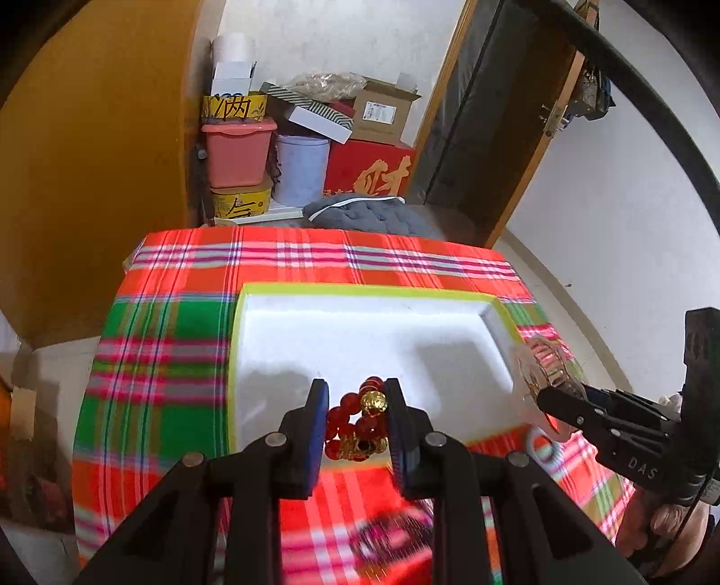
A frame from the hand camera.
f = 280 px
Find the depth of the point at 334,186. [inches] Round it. 40 in
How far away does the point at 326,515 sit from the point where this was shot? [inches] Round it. 6 in
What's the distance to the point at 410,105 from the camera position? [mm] 842 mm
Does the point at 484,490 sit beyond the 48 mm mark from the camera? yes
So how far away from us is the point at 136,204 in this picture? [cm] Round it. 42 cm
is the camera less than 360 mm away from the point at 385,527 yes
